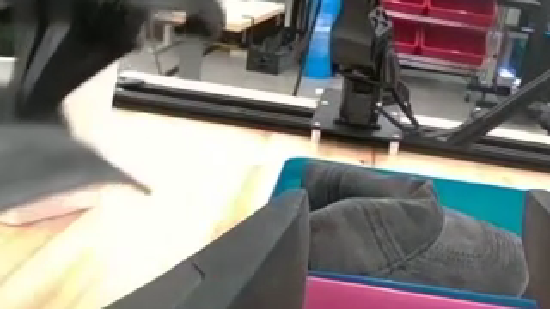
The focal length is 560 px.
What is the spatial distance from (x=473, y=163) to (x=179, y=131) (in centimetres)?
40.5

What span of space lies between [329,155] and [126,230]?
0.298 m

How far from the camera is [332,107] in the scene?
0.820 meters

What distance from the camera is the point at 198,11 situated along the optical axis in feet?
1.133

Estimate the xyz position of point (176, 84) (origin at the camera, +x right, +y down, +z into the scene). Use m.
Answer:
(-0.150, -0.110, 0.900)

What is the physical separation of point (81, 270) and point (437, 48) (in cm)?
359.2

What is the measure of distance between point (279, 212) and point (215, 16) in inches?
11.10

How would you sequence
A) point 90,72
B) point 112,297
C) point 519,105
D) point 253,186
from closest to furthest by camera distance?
point 90,72 → point 112,297 → point 253,186 → point 519,105

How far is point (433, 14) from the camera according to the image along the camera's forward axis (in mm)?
3658

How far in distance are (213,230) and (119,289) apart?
0.361ft

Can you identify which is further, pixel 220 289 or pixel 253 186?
pixel 253 186

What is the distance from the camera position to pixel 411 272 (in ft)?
1.262

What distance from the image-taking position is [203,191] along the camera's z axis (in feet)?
1.993

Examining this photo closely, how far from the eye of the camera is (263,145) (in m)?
0.744

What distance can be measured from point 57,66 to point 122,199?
10.12 inches

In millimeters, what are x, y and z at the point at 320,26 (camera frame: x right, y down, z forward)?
(291, -811, 3489)

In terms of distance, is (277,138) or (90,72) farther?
(277,138)

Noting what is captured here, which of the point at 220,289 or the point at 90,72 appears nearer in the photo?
the point at 220,289

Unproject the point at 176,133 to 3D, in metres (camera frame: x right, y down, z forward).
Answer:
(-0.125, -0.029, 0.755)

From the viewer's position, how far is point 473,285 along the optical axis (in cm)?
39.2

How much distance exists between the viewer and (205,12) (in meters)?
0.349

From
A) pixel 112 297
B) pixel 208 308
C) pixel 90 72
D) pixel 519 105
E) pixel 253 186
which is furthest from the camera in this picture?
pixel 519 105

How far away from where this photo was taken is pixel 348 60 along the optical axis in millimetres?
718
